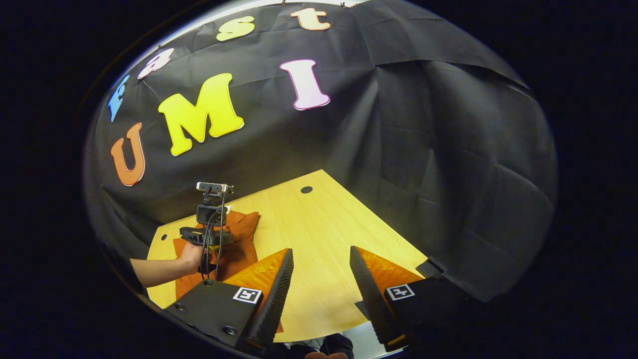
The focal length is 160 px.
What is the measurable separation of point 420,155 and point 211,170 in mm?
949

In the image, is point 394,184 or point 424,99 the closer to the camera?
point 424,99

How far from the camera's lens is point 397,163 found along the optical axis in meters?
0.769

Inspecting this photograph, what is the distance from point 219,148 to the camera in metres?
0.550

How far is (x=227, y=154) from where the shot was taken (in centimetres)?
58.1

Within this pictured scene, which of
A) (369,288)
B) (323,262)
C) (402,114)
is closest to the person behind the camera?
(369,288)

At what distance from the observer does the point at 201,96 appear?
411mm

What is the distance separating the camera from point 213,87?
416 millimetres

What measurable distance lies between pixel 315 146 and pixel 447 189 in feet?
2.172

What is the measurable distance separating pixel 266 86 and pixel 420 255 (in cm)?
84.2

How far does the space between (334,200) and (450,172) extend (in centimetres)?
51.7

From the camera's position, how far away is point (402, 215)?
0.806 metres

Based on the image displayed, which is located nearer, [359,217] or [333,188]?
[359,217]

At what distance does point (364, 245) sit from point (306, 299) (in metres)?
0.219

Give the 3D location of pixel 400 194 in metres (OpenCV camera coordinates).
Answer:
(0.442, 0.070, 0.798)

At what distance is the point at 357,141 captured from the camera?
0.812 m

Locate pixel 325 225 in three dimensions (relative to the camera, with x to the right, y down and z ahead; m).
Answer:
(0.016, 0.148, 0.486)

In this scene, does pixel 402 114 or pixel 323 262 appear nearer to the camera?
pixel 323 262

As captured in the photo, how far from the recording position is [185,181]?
0.535 meters

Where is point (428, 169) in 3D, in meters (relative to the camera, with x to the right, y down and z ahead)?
(0.497, -0.072, 0.610)

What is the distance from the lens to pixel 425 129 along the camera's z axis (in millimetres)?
553

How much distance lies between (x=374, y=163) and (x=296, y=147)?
1.498 ft

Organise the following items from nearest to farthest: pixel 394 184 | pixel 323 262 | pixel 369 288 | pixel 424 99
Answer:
pixel 369 288 → pixel 323 262 → pixel 424 99 → pixel 394 184
